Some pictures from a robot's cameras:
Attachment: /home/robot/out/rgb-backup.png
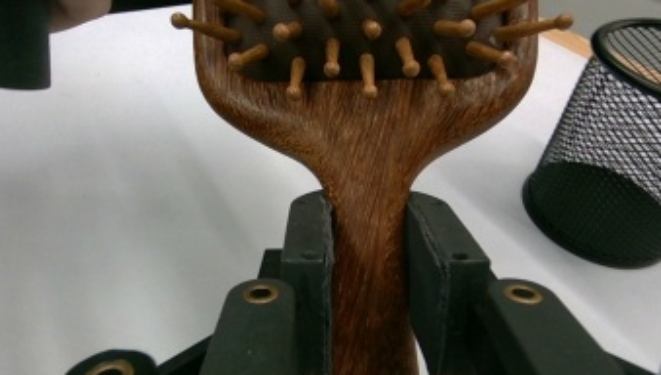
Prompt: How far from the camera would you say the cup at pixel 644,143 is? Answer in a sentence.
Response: The camera is separated from the cup at pixel 644,143 by 18.1 cm.

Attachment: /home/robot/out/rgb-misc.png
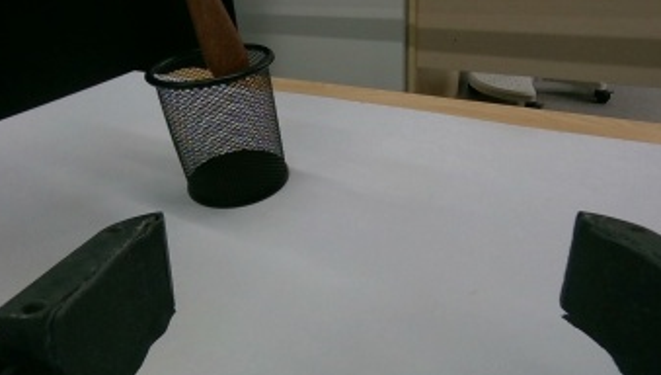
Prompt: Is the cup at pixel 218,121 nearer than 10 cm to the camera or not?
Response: No

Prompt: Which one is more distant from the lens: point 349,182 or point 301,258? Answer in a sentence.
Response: Comparing point 301,258 and point 349,182, the more distant object is point 349,182.

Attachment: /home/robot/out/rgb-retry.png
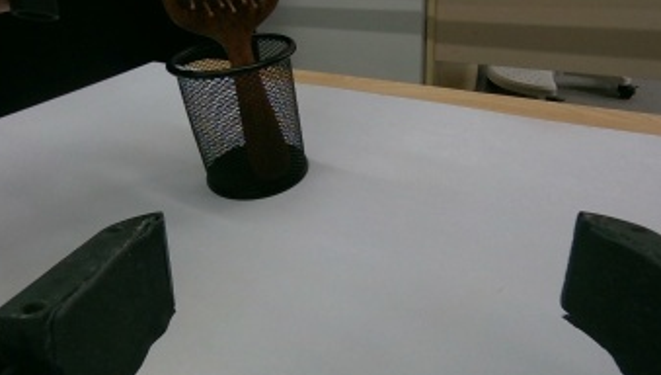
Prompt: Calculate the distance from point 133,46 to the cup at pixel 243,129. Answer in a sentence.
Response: The cup at pixel 243,129 lies at a distance from point 133,46 of about 100.0 cm.

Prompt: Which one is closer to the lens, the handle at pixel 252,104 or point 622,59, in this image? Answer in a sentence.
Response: The nearer to the camera, of the handle at pixel 252,104 and point 622,59, is the handle at pixel 252,104.

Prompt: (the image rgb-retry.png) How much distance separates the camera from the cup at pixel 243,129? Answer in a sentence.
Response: The estimated depth of the cup at pixel 243,129 from the camera is 29.1 cm.

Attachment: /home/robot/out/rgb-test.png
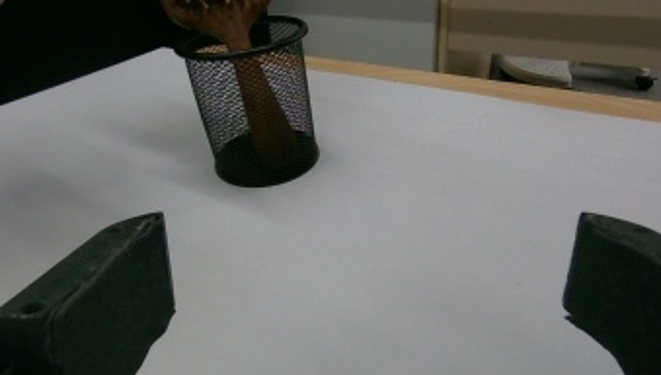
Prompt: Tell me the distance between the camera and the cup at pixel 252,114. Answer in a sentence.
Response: The picture puts the cup at pixel 252,114 at a depth of 28.1 cm.

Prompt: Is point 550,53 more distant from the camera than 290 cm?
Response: No

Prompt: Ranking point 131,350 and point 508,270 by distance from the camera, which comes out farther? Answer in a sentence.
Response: In terms of distance to the camera, between point 131,350 and point 508,270 the larger belongs to point 508,270.

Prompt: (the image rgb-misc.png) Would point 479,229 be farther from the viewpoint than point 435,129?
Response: No

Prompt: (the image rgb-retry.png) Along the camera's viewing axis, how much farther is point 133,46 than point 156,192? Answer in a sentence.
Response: The additional distance from the camera to point 133,46, beyond point 156,192, is 77.9 cm.

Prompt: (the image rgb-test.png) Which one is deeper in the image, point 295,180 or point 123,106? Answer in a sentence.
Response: Of point 123,106 and point 295,180, the camera is farther from point 123,106.

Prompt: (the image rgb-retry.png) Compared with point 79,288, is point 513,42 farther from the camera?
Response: Yes

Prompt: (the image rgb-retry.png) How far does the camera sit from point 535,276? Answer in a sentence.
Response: The z-distance from the camera to point 535,276 is 22.7 cm.

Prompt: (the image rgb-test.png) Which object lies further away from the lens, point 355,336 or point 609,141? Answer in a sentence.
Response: Between point 355,336 and point 609,141, the more distant from the lens is point 609,141.

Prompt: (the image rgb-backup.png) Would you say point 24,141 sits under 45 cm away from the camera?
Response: Yes

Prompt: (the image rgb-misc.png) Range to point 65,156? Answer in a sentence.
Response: From where the picture was taken, point 65,156 is about 42.1 cm away.

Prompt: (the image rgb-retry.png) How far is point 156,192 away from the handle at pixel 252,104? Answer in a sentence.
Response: The distance of point 156,192 from the handle at pixel 252,104 is about 11.7 cm.

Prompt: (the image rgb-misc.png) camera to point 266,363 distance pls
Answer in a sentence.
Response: The range from the camera to point 266,363 is 20.0 cm.

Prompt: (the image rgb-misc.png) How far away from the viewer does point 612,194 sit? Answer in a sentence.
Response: From where the picture was taken, point 612,194 is about 29.1 cm away.

